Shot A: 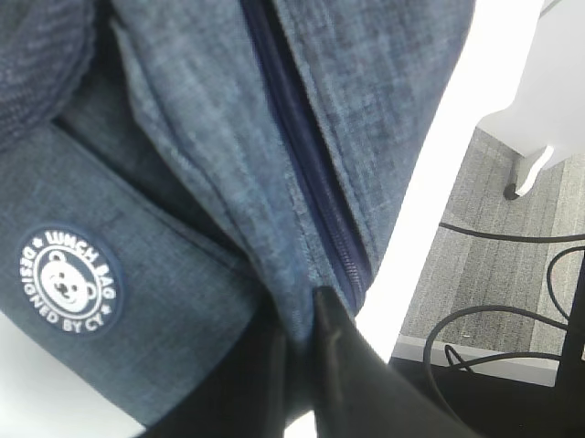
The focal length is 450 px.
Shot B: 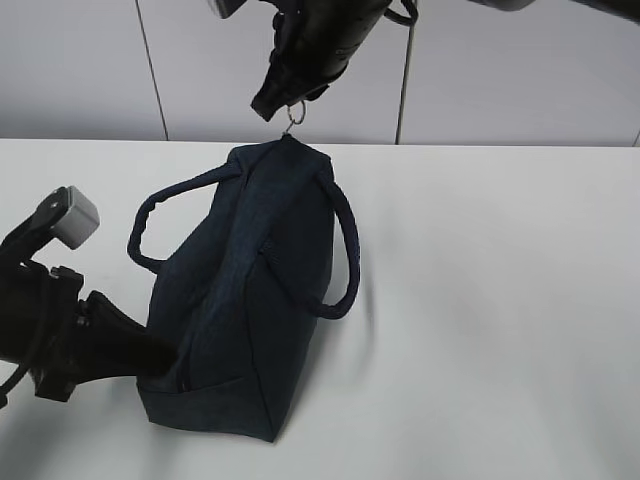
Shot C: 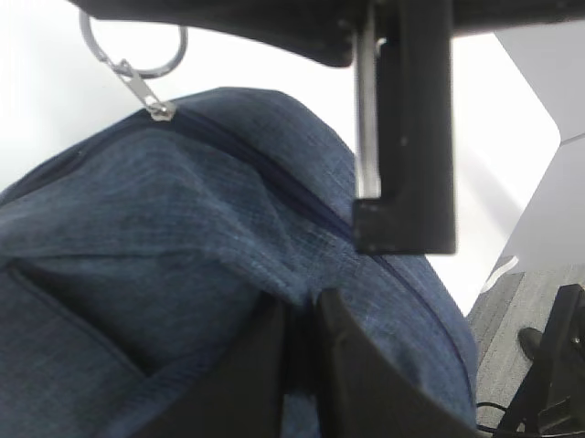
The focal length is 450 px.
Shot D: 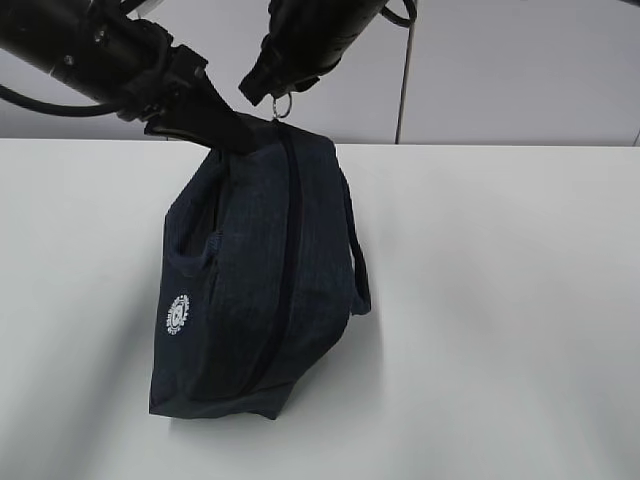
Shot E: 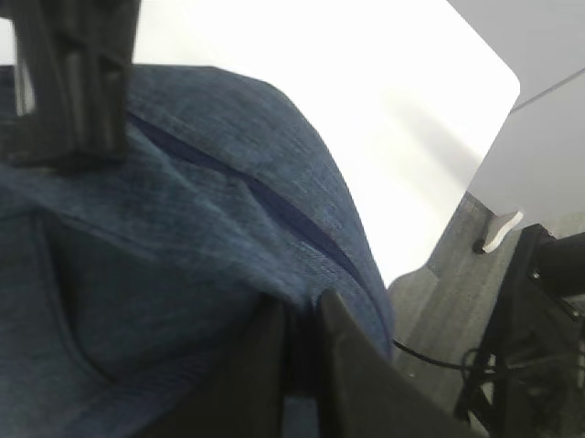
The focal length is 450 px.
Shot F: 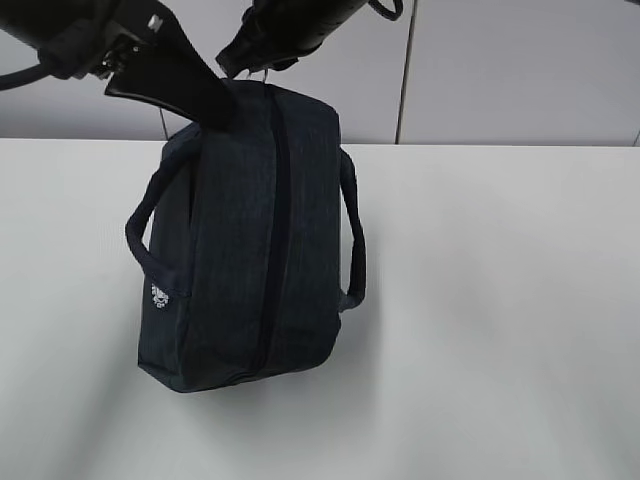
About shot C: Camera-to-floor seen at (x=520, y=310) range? Around 67.8 in.
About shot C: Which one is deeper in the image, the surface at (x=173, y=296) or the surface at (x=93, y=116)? The surface at (x=93, y=116).
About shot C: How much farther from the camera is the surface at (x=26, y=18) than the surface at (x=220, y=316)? Around 8.8 in deeper.
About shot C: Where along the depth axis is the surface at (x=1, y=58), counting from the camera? Around 12.3 in.
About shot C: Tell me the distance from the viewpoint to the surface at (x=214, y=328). It's roughly 4.1 in from the lens.
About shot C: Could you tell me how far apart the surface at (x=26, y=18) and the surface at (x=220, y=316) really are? About 12.8 in.
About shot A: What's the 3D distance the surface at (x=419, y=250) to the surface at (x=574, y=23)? ~43.5 in
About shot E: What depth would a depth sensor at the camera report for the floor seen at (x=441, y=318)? The depth is 58.1 in.
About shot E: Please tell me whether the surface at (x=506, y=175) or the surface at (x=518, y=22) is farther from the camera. Farther: the surface at (x=506, y=175)
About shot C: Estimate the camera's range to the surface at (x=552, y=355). Its depth is about 19.8 in.
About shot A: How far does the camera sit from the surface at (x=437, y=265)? 49.9 in.
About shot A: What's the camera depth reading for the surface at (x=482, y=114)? That's 14.6 in.
